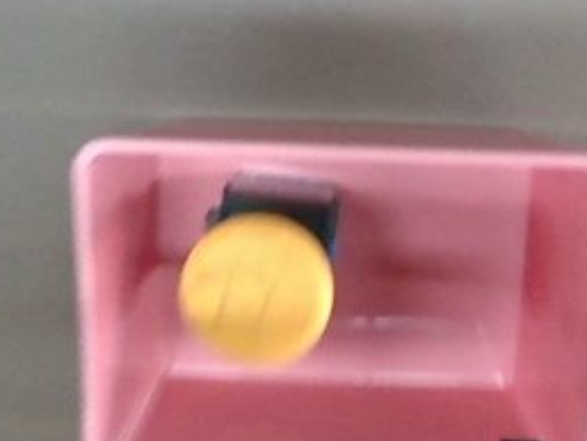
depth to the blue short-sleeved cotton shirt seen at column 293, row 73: Blue short-sleeved cotton shirt not found
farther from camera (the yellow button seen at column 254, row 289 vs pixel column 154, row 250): Pixel column 154, row 250
